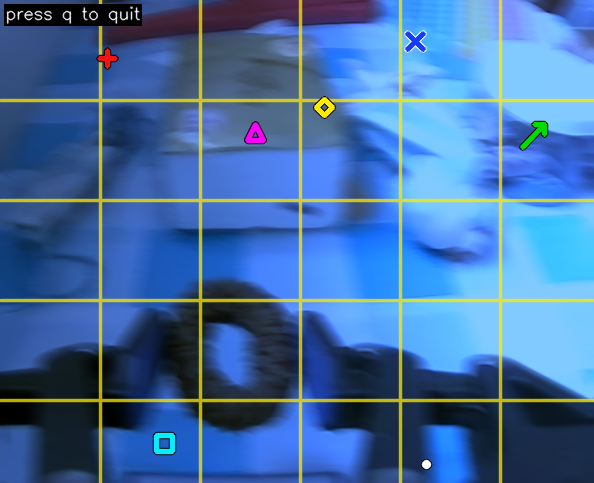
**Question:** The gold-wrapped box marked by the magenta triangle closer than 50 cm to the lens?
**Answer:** yes

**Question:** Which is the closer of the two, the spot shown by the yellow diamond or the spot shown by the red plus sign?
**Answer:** the spot shown by the yellow diamond

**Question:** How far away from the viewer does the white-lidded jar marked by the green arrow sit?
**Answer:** 28.7 cm

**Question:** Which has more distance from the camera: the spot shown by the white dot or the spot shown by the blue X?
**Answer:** the spot shown by the blue X

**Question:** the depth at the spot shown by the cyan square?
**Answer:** 21.0 cm

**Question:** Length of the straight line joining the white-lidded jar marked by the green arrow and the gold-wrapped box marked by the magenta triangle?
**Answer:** 16.4 cm

